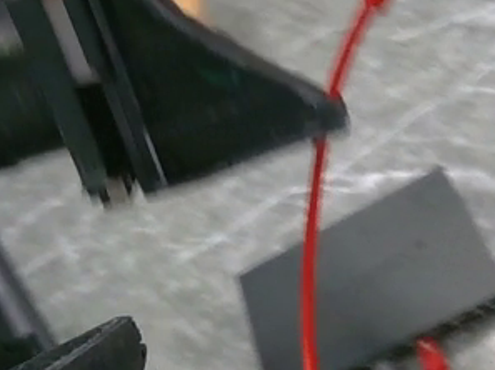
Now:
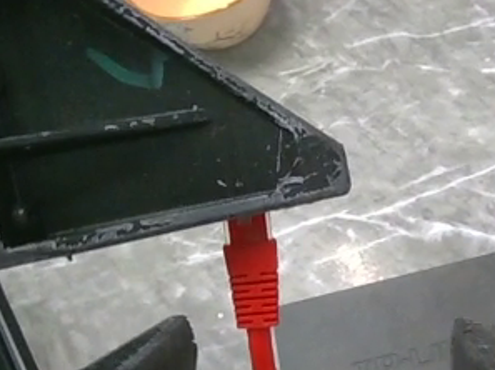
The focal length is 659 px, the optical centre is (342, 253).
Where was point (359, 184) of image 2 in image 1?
[307, 162]
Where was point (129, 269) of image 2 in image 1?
[135, 279]
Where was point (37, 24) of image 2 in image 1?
moved
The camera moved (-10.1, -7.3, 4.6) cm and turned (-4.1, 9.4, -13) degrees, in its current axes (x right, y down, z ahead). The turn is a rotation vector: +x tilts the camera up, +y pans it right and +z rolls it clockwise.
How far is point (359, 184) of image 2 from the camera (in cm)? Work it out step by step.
In image 1: (307, 162)
Lens distortion: small
Corrected for the turn = (307, 162) rotated by (4.1, -9.4, 13) degrees = (224, 93)
Disparity in x = 224 - 359 = -135 px
Pixels from centre = 224 - 342 = -118 px
Depth = (focal length · move right - pixels from centre · move ahead) / disparity = (659 · (-10.1) - (-118) · 4.6) / (-135) = (-6655.9 - (-542.8)) / (-135) = -6113.1 / (-135) = 45.3 cm
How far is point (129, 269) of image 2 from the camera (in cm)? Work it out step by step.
In image 1: (135, 279)
Lens distortion: small
Corrected for the turn = (135, 279) rotated by (4.1, -9.4, 13) degrees = (14, 169)
Disparity in x = 14 - 129 = -115 px
Pixels from centre = 14 - 342 = -328 px
Depth = (focal length · move right - pixels from centre · move ahead) / disparity = (659 · (-10.1) - (-328) · 4.6) / (-115) = (-6655.9 - (-1508.8)) / (-115) = -5147.1 / (-115) = 44.8 cm
